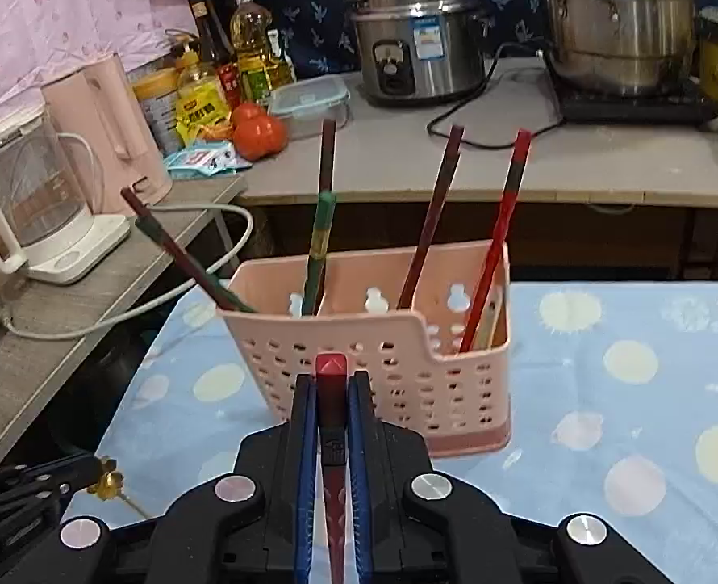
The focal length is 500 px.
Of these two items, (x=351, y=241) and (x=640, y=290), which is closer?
(x=640, y=290)

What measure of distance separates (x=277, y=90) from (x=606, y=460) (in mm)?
875

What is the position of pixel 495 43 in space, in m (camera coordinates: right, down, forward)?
(0.324, -0.571, 1.029)

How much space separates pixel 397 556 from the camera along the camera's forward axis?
0.228 ft

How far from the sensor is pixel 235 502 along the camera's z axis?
7.5 cm

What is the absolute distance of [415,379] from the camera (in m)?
0.311

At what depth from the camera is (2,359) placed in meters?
0.462

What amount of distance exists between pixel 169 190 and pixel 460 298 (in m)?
0.563

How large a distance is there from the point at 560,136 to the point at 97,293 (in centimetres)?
67.7

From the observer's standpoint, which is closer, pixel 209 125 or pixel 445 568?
pixel 445 568

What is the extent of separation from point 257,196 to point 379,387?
47.2 centimetres

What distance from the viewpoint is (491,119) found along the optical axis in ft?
2.577

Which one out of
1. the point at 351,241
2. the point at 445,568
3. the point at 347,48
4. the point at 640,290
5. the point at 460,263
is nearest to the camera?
the point at 445,568

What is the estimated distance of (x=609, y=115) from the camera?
0.669m

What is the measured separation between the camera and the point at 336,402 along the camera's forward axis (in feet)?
0.385

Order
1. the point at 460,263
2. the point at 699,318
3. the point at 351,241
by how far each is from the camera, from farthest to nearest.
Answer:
the point at 351,241, the point at 699,318, the point at 460,263

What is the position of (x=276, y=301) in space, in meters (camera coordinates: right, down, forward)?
(-0.062, 0.007, 0.371)

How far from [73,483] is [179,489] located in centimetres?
16.6

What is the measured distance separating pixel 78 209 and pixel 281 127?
371 millimetres

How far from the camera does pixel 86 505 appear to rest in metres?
0.371

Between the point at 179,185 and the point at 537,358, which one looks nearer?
the point at 537,358

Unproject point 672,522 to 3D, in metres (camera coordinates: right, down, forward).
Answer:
(0.212, 0.156, 0.262)

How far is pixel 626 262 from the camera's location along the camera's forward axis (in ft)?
2.355
